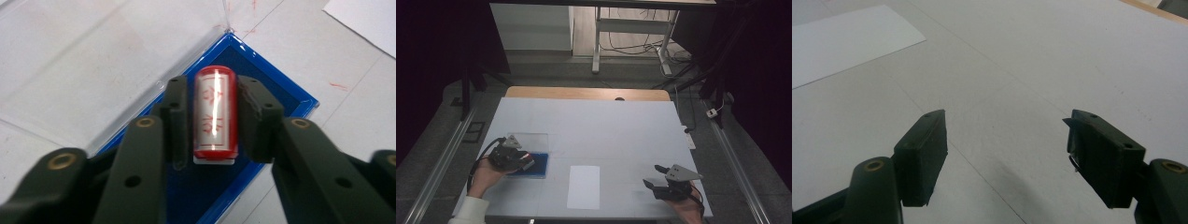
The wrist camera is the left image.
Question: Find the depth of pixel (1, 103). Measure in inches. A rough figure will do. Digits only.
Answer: 6

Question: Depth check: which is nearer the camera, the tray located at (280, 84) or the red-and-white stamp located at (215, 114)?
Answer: red-and-white stamp

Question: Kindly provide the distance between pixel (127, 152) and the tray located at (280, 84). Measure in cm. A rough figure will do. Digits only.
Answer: 12

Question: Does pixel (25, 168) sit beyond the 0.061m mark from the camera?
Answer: yes

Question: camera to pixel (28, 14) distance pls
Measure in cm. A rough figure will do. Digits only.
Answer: 18

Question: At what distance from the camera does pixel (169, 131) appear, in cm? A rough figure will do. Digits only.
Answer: 8

